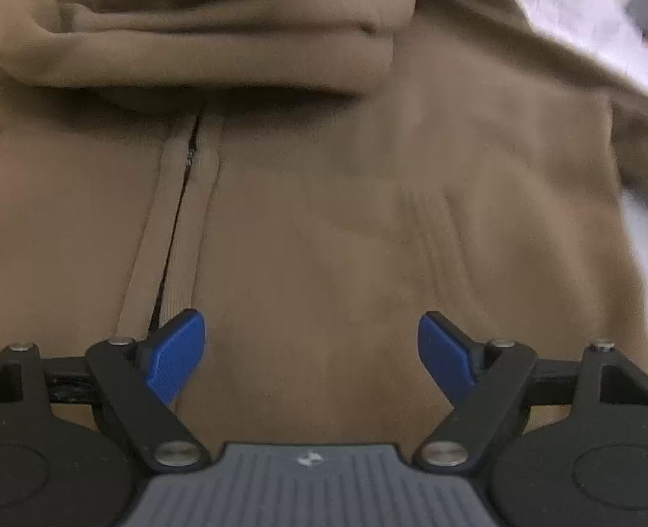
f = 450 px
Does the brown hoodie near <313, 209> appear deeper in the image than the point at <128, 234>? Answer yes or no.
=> yes
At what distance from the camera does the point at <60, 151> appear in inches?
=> 7.7 inches or so.
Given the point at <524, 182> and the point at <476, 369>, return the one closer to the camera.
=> It's the point at <476, 369>.
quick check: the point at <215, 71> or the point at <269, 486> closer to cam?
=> That's the point at <269, 486>.
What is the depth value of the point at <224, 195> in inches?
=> The camera is 8.4 inches from the point at <224, 195>.
